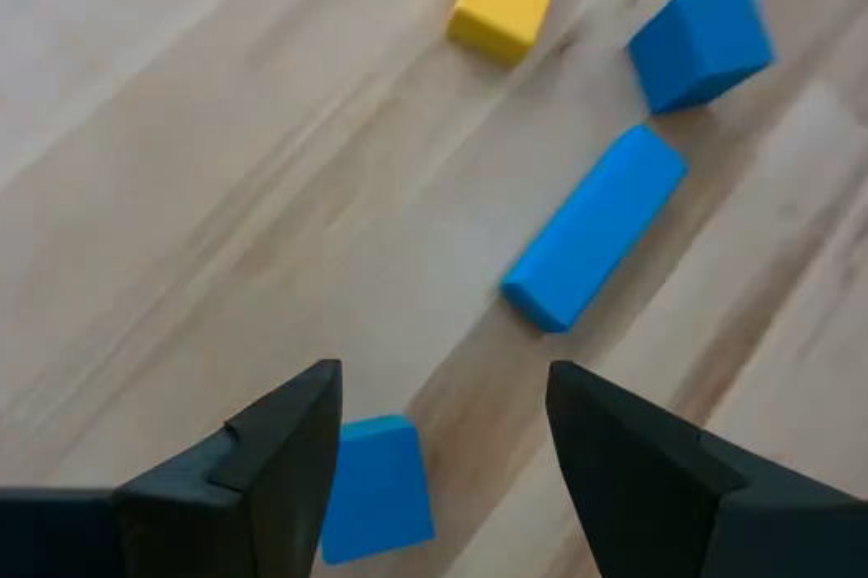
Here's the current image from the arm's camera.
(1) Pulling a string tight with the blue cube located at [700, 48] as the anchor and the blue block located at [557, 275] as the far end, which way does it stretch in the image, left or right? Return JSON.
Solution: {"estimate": "left"}
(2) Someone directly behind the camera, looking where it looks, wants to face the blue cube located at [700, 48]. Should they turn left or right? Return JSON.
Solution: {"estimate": "right"}
